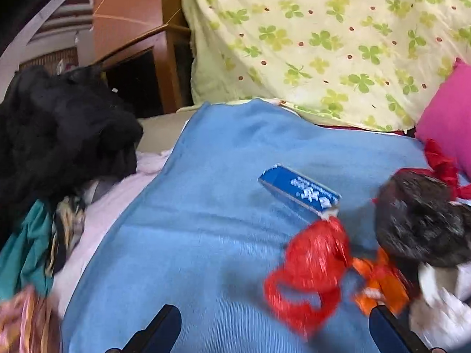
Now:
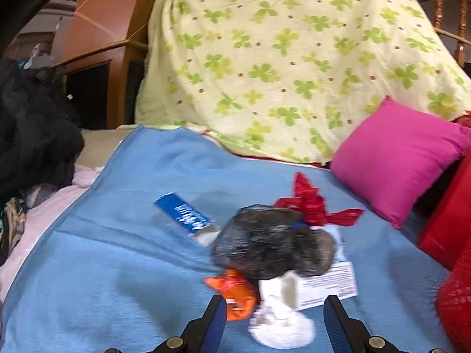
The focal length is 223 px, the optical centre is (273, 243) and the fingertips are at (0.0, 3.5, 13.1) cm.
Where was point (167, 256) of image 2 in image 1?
[285, 243]
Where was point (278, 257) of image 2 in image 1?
[446, 240]
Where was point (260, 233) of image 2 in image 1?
[431, 211]
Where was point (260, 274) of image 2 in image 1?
[422, 260]
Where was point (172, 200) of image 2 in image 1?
[283, 173]
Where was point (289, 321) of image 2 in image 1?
[461, 316]
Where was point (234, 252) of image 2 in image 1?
[393, 234]
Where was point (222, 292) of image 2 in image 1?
[371, 284]
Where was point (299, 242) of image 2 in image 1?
[469, 222]
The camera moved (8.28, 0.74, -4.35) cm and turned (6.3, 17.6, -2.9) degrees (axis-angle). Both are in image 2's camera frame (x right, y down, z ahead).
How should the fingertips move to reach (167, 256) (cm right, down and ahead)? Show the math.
Match in image 1: (285, 243)
Lens distortion: too large to triangulate
Depth ≈ 28.2 cm
Right of the camera ≈ -14.5 cm
Down from the camera ≈ 1.9 cm
From the fingertips = (right, down, depth) − fingertips = (-14.5, 1.9, 28.2) − (0.0, 3.5, 13.1) = (-14.5, -1.6, 15.1) cm
Between the fingers? no
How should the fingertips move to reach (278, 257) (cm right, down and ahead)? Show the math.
Match in image 1: (446, 240)
Lens distortion: too large to triangulate
Depth ≈ 21.3 cm
Right of the camera = (x − centre x) × depth ÷ focal length = (278 − 273) × 21.3 ÷ 223 = 0.5 cm
Down from the camera = (y − centre y) × depth ÷ focal length = (257 − 243) × 21.3 ÷ 223 = 1.3 cm
From the fingertips = (right, down, depth) − fingertips = (0.5, 1.3, 21.3) − (0.0, 3.5, 13.1) = (0.5, -2.2, 8.2) cm
Between the fingers? no
